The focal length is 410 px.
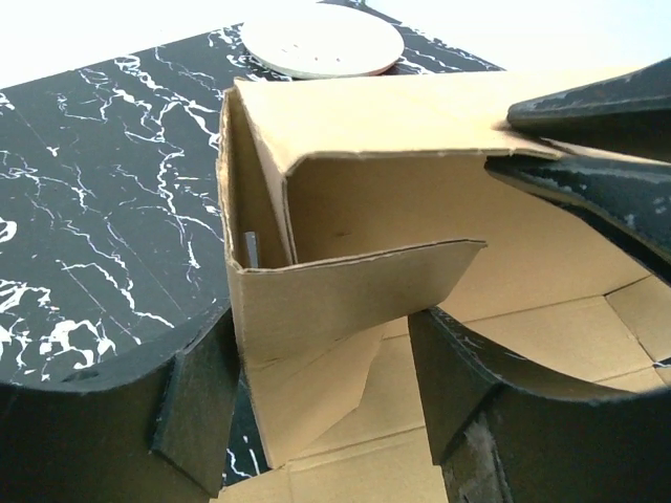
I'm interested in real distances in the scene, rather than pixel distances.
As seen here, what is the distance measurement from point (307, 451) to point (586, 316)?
0.668 ft

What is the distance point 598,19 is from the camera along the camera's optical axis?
1.933 ft

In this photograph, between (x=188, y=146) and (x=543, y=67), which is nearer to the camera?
(x=188, y=146)

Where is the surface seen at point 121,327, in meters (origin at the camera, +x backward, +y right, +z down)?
(-0.260, -0.138, 0.046)

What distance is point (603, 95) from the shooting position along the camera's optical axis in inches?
3.47

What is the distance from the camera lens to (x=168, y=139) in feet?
1.26

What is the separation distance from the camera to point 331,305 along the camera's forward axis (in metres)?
0.10

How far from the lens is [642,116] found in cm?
8.3

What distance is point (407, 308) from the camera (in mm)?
121

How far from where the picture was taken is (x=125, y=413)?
0.07 m

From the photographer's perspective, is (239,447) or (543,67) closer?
(239,447)

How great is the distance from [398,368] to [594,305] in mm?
148

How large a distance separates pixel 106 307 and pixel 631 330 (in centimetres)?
35.3

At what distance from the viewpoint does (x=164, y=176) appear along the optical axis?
1.156ft

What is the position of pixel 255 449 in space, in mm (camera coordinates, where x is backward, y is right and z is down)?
(-221, -44, 105)

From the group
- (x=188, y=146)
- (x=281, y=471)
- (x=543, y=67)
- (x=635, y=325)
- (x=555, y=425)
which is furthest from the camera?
(x=543, y=67)

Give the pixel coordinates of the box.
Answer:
[419, 136]

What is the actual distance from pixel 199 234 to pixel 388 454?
0.20 meters
